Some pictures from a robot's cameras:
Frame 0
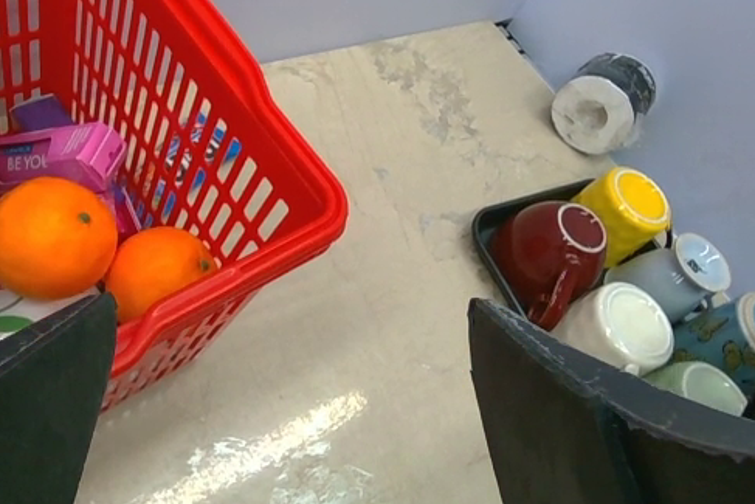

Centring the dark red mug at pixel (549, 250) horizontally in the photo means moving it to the left.
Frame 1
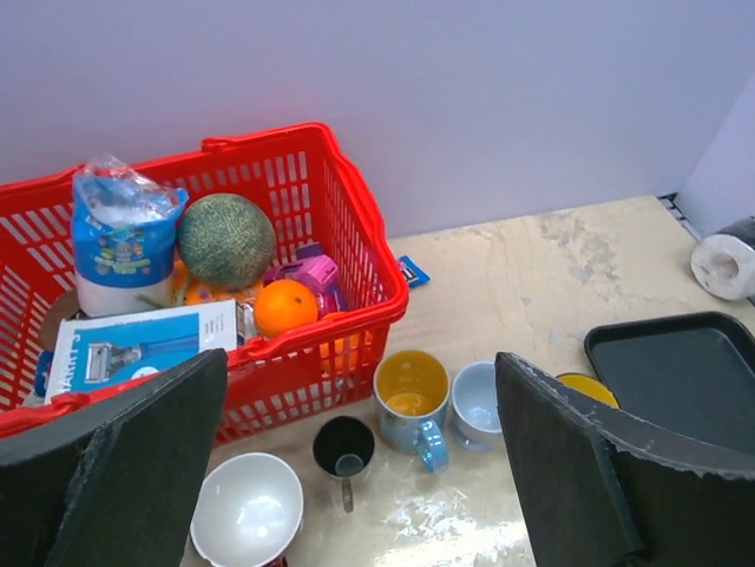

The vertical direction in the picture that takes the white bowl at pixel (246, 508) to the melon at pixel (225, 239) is up.
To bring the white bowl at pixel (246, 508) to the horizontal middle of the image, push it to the right.
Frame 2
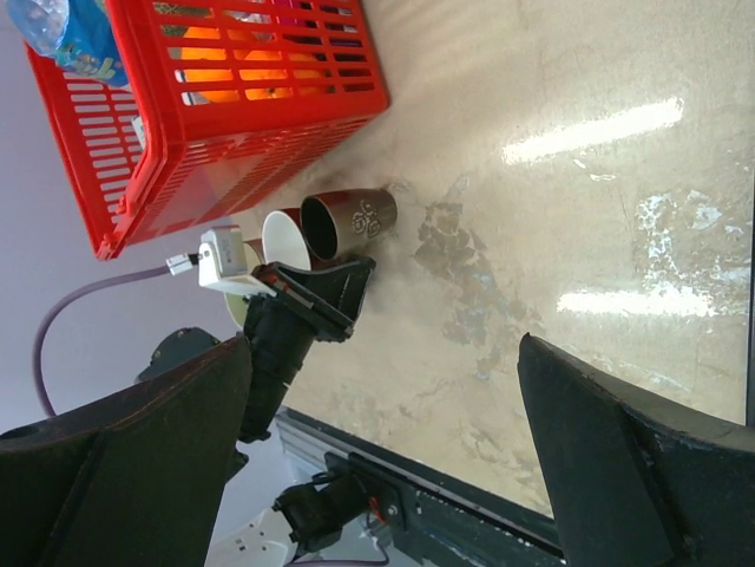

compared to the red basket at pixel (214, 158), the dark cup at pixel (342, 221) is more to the right in this shot.
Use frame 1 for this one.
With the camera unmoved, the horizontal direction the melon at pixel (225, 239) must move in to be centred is right.
